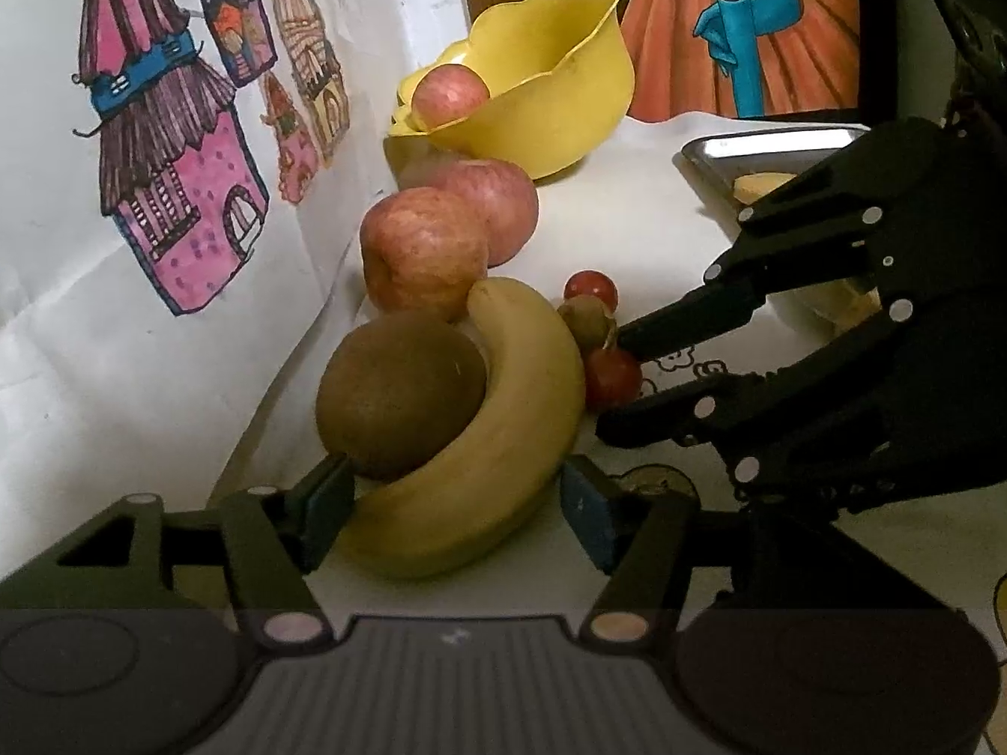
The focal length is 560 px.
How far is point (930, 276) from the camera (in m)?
0.103
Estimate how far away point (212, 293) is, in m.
0.165
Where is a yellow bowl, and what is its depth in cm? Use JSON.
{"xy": [562, 84], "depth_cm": 33.1}
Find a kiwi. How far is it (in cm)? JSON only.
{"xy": [404, 381], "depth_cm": 17.5}
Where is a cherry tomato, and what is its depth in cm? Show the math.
Location: (587, 283)
Endpoints: (568, 281), (617, 296)
Apparent size = sqrt((617 - 568)^2 + (296 - 281)^2) = 51 px
Physical size: about 2.3 cm
Depth = focal length * physical size / apparent size = 560 * 2.3 / 51 = 25.3 cm
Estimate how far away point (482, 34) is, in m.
0.470
